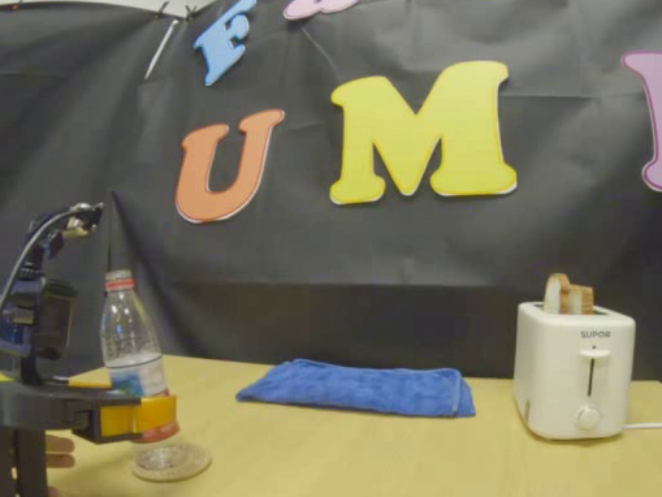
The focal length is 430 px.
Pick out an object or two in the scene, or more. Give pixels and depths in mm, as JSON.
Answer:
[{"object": "blue cloth", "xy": [362, 389], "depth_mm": 584}, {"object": "white toaster", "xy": [576, 384], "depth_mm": 366}]

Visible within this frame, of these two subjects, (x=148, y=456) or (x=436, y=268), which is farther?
(x=436, y=268)

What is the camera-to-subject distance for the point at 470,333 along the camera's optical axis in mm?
651

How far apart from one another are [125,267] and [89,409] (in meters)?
0.95

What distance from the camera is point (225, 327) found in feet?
2.98

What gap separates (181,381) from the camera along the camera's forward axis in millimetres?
721

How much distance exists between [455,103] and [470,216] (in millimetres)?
253

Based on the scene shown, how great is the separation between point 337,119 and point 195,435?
28.09 inches

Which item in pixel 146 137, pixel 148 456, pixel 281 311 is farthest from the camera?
pixel 146 137

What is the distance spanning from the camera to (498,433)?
41.6 centimetres

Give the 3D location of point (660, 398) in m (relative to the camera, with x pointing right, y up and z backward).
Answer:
(0.495, -0.236, -0.438)

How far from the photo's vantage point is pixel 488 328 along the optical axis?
635 millimetres

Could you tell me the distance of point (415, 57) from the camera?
0.77m

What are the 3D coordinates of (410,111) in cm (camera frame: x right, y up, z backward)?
(13.7, 30.7, -75.5)

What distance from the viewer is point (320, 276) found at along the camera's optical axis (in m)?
0.80

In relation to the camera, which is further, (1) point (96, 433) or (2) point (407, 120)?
(2) point (407, 120)

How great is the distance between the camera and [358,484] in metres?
0.33

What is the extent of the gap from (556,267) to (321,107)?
615mm
